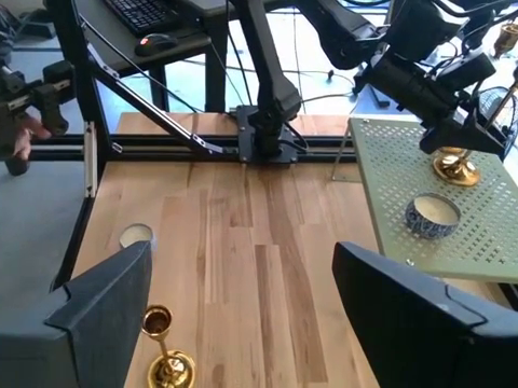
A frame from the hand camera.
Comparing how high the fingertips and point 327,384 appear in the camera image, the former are higher.
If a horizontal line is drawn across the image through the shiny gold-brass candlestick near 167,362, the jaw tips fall above it.
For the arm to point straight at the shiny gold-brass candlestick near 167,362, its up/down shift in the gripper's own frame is 33.6 centimetres down.
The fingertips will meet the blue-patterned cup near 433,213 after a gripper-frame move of 27.5 centimetres right, 12.9 centimetres down and 32.6 centimetres forward.
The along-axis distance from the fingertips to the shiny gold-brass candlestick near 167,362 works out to 27.9 centimetres.
